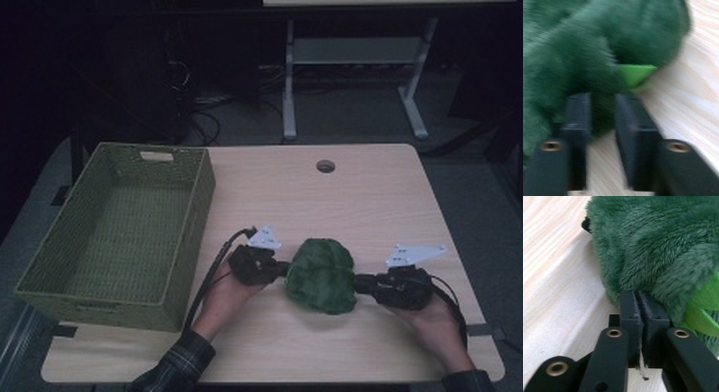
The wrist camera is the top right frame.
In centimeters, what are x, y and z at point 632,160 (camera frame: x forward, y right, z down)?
(7.7, 0.4, 2.1)

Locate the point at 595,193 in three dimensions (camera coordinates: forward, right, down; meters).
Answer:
(0.127, -0.015, 0.054)

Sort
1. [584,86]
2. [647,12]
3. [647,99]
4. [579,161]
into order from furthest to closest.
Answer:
[647,99]
[647,12]
[584,86]
[579,161]

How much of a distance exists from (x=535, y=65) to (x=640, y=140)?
62 mm

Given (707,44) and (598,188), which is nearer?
(598,188)

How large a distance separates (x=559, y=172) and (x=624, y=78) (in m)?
0.055

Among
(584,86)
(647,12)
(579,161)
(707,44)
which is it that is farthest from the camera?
(707,44)

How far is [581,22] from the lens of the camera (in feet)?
0.354

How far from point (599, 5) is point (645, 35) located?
3.0 cm

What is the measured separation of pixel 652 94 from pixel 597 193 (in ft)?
0.247

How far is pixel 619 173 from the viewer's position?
0.437 feet

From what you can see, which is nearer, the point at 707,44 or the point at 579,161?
the point at 579,161

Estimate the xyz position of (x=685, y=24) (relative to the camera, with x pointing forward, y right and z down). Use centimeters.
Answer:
(12.9, 3.4, -4.0)

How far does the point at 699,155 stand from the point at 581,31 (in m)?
0.075

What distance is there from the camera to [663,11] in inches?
5.01

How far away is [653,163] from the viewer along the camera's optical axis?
3.03 inches

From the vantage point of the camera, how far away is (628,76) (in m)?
0.105

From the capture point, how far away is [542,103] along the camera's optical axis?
3.56 inches

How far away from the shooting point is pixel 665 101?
6.29 inches

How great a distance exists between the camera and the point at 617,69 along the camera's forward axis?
100 mm

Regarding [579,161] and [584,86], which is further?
[584,86]

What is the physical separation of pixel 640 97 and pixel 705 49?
6.7 cm

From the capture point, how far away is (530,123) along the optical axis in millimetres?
89
